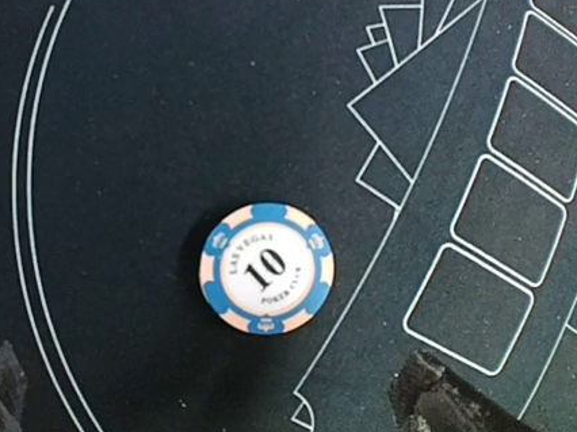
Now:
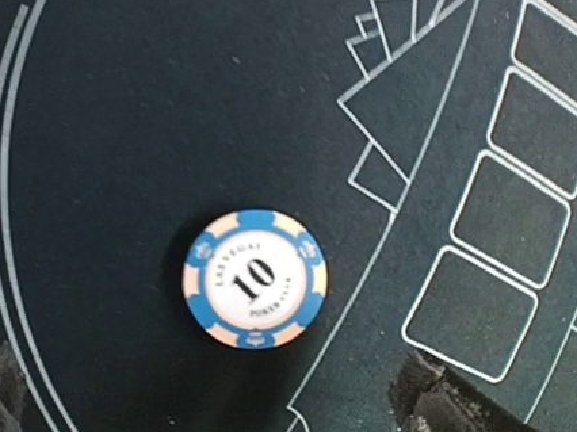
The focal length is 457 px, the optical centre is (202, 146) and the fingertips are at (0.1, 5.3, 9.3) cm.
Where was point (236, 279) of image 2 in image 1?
[249, 268]
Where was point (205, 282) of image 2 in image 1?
[220, 270]
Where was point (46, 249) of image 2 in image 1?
[69, 238]
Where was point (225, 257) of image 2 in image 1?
[239, 247]
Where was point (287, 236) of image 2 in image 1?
[298, 228]
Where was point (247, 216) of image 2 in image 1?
[260, 209]
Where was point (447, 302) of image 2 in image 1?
[447, 296]
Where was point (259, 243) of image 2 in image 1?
[271, 234]
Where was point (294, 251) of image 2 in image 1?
[304, 242]
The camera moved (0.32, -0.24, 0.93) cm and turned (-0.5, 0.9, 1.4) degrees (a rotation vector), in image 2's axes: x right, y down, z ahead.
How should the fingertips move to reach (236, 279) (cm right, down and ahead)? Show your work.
In image 1: (249, 268)
Lens distortion: small
Without the rotation = (249, 268) rotated by (0.5, -0.9, -1.4) degrees = (245, 262)
Disparity in y = 262 - 279 = -17 px
Pixels from centre = 262 - 146 = 116 px
Depth = (focal length · move down - pixels from centre · move ahead) / disparity = (457 · (-0.24) - 116 · 0.93) / (-17) = (-109.68 - 107.88) / (-17) = -217.56 / (-17) = 12.8 cm
Right of the camera ≈ 1.0 cm
Down from the camera ≈ 3.9 cm
From the fingertips = (right, down, depth) - fingertips = (1.0, 3.9, 12.8) - (0.1, 5.3, 9.3) = (0.9, -1.4, 3.5) cm
Between the fingers? no
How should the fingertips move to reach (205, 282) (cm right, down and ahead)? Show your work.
In image 1: (220, 270)
Lens distortion: small
Without the rotation = (220, 270) rotated by (0.5, -0.9, -1.4) degrees = (216, 265)
Disparity in y = 265 - 282 = -17 px
Pixels from centre = 265 - 146 = 119 px
Depth = (focal length · move down - pixels from centre · move ahead) / disparity = (457 · (-0.24) - 119 · 0.93) / (-17) = (-109.68 - 110.67) / (-17) = -220.35 / (-17) = 13.0 cm
Right of the camera = (x - centre x) · depth / focal length = (205 - 202) · 13.0 / 457 = 0.1 cm
Down from the camera = (y - centre y) · depth / focal length = (282 - 146) · 13.0 / 457 = 3.9 cm
From the fingertips = (right, down, depth) - fingertips = (0.1, 3.9, 13.0) - (0.1, 5.3, 9.3) = (0.0, -1.4, 3.7) cm
Between the fingers? no
